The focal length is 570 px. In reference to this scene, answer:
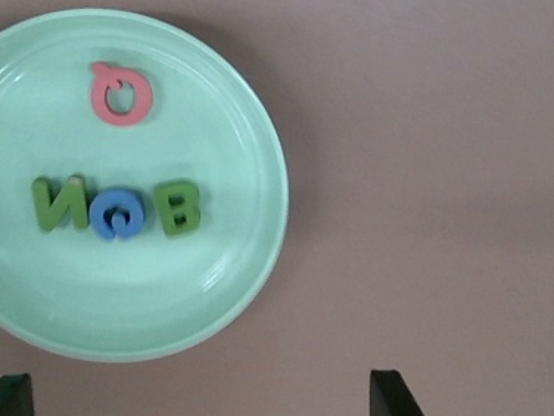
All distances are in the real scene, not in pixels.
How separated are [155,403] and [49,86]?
0.21m

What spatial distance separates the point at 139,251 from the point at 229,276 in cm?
5.5

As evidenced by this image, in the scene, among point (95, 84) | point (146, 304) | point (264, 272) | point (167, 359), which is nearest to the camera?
point (95, 84)

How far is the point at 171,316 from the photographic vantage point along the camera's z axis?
1.110 feet

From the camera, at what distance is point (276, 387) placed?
1.240 feet

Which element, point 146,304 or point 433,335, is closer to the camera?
point 146,304

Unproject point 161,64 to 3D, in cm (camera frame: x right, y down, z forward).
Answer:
(-6.1, -7.6, 29.5)

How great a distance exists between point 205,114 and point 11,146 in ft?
0.36

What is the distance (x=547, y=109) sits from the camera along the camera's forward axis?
32.4 cm

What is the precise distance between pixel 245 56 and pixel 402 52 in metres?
0.09

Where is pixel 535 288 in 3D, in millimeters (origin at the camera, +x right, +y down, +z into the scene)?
(158, 49, 364)

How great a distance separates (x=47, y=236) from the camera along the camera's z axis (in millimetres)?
327

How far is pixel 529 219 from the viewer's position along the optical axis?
13.66 inches

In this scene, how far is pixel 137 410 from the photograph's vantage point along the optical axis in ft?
1.24

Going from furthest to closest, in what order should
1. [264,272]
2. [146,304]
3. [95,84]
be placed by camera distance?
[146,304]
[264,272]
[95,84]

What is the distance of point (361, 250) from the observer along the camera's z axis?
1.140 feet

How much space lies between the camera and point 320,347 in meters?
0.37

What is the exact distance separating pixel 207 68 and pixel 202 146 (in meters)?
0.04

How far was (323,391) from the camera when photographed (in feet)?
1.25

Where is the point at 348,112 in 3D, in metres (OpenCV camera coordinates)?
(0.039, -0.053, 0.318)

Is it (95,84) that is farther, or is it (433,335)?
(433,335)

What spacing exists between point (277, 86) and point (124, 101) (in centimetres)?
8.4

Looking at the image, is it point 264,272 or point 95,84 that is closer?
point 95,84
